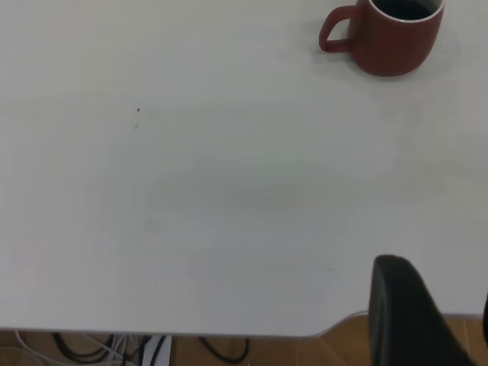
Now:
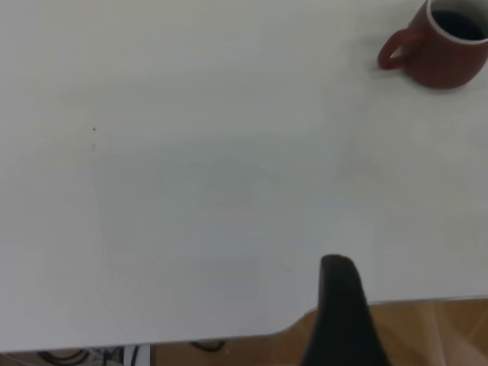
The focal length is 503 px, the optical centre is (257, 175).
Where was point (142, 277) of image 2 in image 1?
[174, 260]
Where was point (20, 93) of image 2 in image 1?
[69, 67]
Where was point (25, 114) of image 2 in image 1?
[72, 89]
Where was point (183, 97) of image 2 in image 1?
[231, 83]
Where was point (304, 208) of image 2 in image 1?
[350, 204]
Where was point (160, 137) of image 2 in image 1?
[204, 120]
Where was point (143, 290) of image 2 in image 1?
[175, 274]
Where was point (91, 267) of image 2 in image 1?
[124, 245]
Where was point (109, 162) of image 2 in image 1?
[151, 142]
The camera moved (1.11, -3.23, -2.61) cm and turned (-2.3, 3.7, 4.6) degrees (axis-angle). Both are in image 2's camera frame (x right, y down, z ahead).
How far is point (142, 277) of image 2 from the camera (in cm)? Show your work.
Match in image 1: (174, 260)
Lens distortion: small
With the camera's turn undone = (174, 260) rotated by (2.3, -3.7, -4.6) degrees = (147, 248)
Parallax in y = 248 - 277 = -29 px
Pixels from centre = 248 - 175 = 73 px
Depth = (focal length × move down - pixels from centre × move ahead) / parallax = (503 × (-3.23) - 73 × (-2.61)) / (-29) = (-1624.69 - (-190.53)) / (-29) = -1434.16 / (-29) = 49.5 cm
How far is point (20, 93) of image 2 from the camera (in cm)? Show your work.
Match in image 1: (69, 67)
Lens distortion: small
With the camera's turn undone = (69, 67) rotated by (2.3, -3.7, -4.6) degrees = (20, 60)
Parallax in y = 60 - 93 = -33 px
Pixels from centre = 60 - 175 = -115 px
Depth = (focal length × move down - pixels from centre × move ahead) / parallax = (503 × (-3.23) - (-115) × (-2.61)) / (-33) = (-1624.69 - 300.15) / (-33) = -1924.84 / (-33) = 58.3 cm
